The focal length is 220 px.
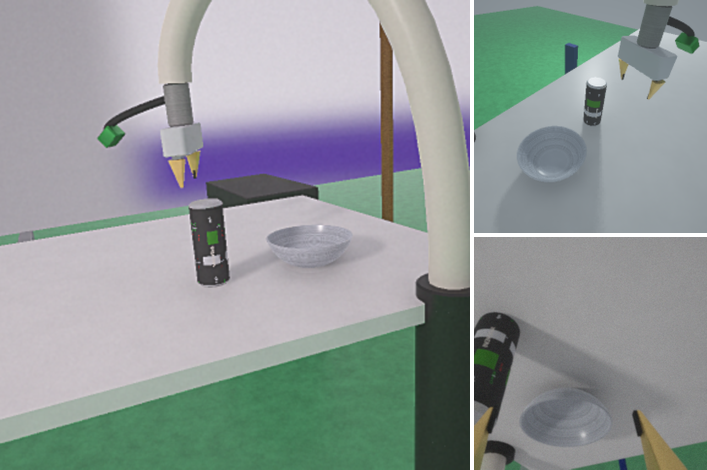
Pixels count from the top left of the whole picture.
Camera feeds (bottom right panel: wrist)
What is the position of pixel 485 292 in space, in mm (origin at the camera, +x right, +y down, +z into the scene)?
(-118, -69, 237)

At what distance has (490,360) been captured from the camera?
0.195m

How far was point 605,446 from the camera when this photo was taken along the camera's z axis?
1.646 feet

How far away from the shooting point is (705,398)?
400mm

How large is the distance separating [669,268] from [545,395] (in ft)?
0.721

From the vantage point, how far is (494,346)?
0.685 ft

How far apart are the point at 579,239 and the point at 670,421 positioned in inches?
14.60

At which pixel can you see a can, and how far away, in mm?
[478, 374], 178 mm

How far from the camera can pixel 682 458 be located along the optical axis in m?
2.478

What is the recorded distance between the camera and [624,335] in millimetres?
295

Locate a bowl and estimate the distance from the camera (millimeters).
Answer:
(566, 418), 404 millimeters

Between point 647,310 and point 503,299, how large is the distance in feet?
0.559

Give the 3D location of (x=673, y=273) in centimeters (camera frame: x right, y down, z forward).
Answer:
(8.7, -8.4, 24.5)

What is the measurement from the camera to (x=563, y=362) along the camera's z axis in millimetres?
319

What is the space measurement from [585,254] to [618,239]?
3.3cm

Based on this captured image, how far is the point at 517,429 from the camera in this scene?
43.3 cm
